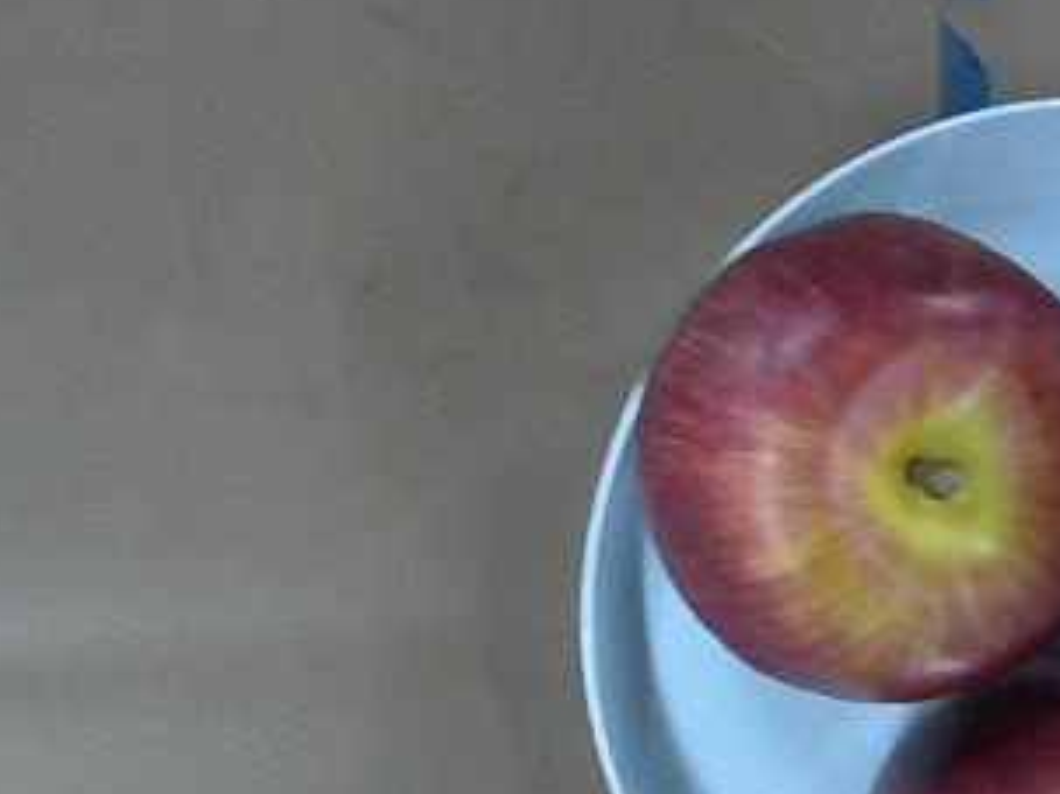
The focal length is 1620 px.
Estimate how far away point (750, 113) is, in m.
0.300
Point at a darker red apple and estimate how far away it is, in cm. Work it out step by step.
Position in the image: (886, 428)
Edges: (774, 676), (986, 250)
Span in pixels = √((986 − 774)² + (676 − 250)²) = 476 px
True span ≈ 7.2 cm
Depth = focal length × true span / span in pixels = 1620 × 7.2 / 476 = 24.5 cm
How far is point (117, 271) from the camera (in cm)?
29.1
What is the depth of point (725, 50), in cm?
29.8
